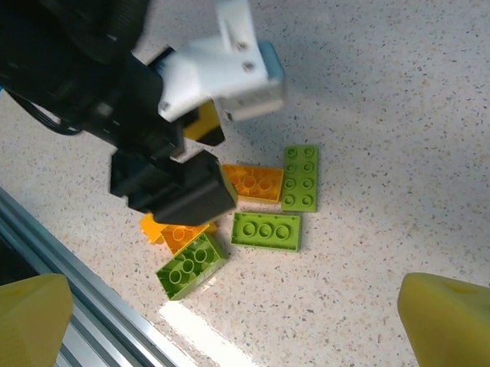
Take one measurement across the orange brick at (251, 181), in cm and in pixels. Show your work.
Real span: about 3.3 cm
Endpoints: (249, 201), (253, 167)
Span in pixels = sqrt((253 - 249)^2 + (201 - 167)^2) = 34 px
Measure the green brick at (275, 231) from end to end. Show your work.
Real span: about 6.5 cm
Endpoints: (233, 227), (300, 234)
Span in pixels = sqrt((300 - 233)^2 + (234 - 227)^2) = 67 px
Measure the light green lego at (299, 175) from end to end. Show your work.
Real span: about 6.4 cm
Endpoints: (298, 210), (301, 145)
Span in pixels = sqrt((301 - 298)^2 + (210 - 145)^2) = 65 px
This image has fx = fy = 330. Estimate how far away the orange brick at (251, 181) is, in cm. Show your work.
Depth = focal length * real span / span in pixels = 330 * 3.3 / 34 = 32.0 cm
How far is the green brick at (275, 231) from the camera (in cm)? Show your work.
Depth = focal length * real span / span in pixels = 330 * 6.5 / 67 = 32.0 cm
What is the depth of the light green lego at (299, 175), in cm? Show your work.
Depth = focal length * real span / span in pixels = 330 * 6.4 / 65 = 32.5 cm
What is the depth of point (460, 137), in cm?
27.8
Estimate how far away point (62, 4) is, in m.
0.14
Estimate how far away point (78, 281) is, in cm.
38.5
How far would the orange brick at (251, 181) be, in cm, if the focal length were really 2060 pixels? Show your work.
Depth = focal length * real span / span in pixels = 2060 * 3.3 / 34 = 199.9 cm
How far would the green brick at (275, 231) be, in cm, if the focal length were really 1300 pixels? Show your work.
Depth = focal length * real span / span in pixels = 1300 * 6.5 / 67 = 126.1 cm
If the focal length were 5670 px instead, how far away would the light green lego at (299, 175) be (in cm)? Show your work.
Depth = focal length * real span / span in pixels = 5670 * 6.4 / 65 = 558.3 cm
